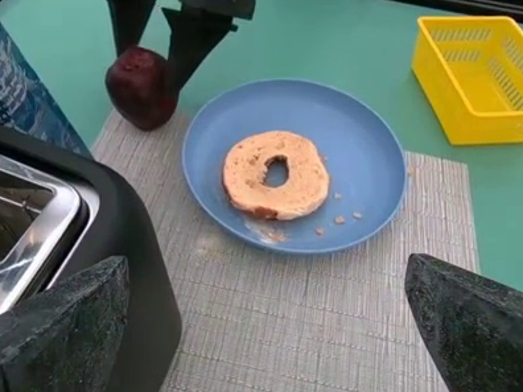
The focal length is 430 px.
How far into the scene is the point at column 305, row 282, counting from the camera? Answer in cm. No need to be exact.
34

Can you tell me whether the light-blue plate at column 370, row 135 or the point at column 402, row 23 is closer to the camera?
light-blue plate at column 370, row 135

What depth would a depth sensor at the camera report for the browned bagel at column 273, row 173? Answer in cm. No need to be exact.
39

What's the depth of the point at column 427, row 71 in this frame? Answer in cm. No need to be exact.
47

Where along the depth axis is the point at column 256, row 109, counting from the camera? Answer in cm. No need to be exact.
43

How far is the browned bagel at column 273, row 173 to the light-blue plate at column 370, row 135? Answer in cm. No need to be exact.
10

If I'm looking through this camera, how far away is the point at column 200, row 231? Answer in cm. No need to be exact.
36

